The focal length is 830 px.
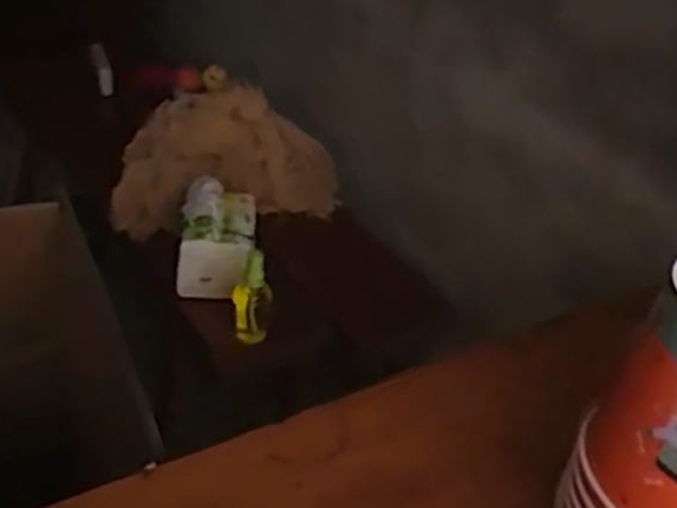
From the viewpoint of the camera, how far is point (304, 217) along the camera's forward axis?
4.120 ft

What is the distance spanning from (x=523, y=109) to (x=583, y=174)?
0.442 feet

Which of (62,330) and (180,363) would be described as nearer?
(62,330)

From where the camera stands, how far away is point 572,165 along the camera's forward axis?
1.306 meters

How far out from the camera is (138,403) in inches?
40.51

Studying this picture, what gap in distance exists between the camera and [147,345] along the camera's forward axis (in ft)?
3.568

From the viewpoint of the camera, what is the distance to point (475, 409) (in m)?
0.616

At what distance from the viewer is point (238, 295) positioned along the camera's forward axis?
0.976 m

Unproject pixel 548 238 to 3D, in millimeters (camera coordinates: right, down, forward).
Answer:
(340, -26, 1365)

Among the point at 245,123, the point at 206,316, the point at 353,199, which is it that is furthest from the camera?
the point at 353,199

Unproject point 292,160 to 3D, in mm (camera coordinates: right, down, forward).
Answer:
(-68, -138, 1224)

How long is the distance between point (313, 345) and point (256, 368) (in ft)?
0.269

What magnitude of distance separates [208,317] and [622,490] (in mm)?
670

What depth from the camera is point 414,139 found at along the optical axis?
1.397 meters

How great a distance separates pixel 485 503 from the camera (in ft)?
1.865

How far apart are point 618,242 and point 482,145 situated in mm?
259

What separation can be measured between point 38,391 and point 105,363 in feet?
0.293

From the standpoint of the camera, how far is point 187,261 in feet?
3.321

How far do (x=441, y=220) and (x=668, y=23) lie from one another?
47.6cm

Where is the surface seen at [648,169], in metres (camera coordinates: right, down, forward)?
(0.457, -0.125, 1.255)

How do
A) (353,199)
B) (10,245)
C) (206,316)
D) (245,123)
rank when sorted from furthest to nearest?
(353,199), (245,123), (206,316), (10,245)

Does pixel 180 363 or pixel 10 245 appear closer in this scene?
pixel 10 245

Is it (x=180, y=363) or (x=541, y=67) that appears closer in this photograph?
(x=180, y=363)
